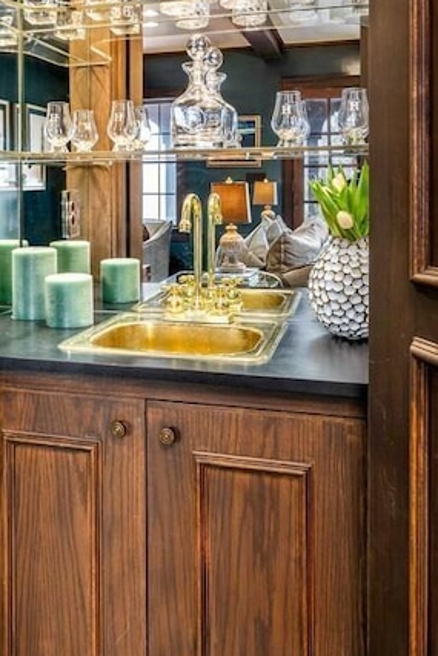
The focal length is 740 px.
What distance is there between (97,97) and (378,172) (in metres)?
1.53

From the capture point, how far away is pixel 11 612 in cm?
161

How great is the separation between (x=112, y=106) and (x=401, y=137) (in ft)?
4.20

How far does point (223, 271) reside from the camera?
232cm

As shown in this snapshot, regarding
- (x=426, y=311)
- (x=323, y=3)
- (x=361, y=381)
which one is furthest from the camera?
(x=323, y=3)

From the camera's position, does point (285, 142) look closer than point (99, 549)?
No

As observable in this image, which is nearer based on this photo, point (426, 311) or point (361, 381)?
point (426, 311)

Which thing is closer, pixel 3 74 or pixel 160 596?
pixel 160 596

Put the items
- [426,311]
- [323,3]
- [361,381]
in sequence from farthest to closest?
[323,3] > [361,381] > [426,311]

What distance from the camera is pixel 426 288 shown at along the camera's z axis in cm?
95

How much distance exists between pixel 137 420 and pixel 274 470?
0.27 meters

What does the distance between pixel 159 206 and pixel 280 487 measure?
1264mm

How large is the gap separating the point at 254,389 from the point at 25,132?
1142mm

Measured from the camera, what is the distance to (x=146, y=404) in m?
1.46

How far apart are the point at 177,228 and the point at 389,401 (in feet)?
4.26

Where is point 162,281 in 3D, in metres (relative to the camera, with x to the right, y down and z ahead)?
(-0.20, -0.17, 2.54)

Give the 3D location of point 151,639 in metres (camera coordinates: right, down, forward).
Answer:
(-0.14, 0.59, 1.54)

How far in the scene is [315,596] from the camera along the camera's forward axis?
56.8 inches

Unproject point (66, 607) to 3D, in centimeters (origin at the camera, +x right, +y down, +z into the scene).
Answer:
(-31, 55, 158)

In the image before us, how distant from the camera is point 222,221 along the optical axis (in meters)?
2.21

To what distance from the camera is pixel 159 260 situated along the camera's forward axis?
2.59 metres

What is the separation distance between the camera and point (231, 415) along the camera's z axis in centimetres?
142

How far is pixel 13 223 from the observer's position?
2224 mm
